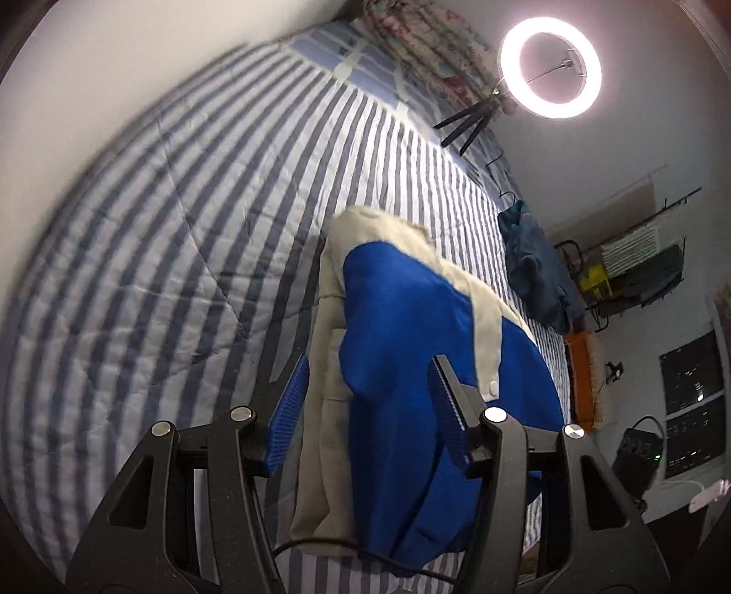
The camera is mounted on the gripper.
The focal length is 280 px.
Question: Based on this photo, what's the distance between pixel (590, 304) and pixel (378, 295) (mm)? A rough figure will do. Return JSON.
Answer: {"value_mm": 3192}

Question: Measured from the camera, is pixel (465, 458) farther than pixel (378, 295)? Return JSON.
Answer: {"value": false}

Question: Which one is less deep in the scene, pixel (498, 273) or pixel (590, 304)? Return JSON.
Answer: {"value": "pixel (498, 273)"}

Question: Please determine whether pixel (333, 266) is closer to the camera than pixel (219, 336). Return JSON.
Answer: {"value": false}

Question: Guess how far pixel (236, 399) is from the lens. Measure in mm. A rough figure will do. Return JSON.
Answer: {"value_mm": 154}

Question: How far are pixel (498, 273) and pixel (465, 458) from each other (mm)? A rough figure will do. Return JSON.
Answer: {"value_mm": 498}

